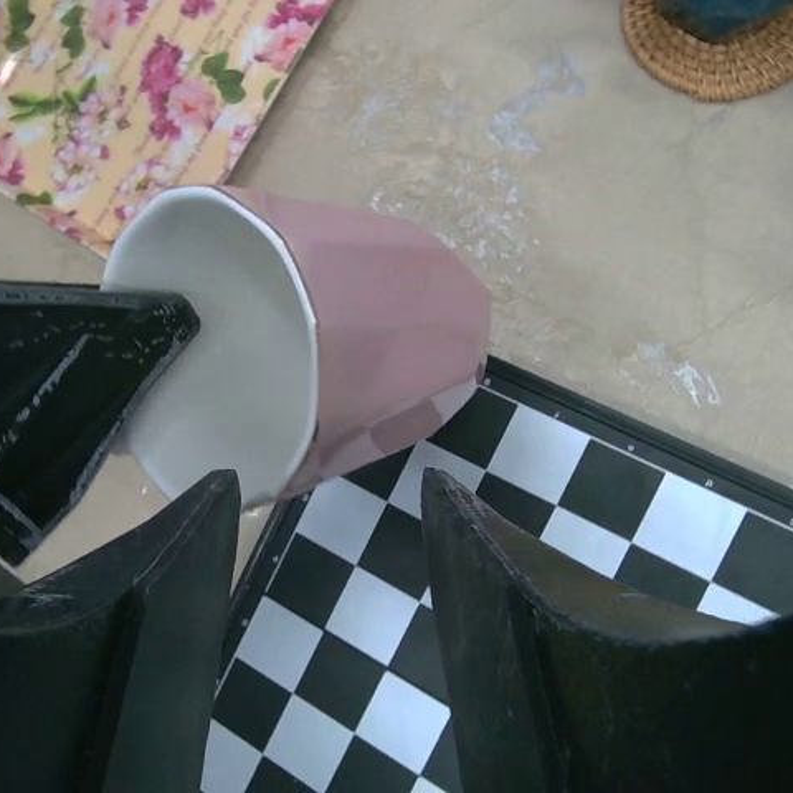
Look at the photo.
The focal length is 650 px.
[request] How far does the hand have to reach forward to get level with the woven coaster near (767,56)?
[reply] 24.2 cm
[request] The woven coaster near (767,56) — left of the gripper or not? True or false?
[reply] false
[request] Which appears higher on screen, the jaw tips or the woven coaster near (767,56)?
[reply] the woven coaster near (767,56)
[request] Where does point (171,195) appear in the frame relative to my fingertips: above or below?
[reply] above
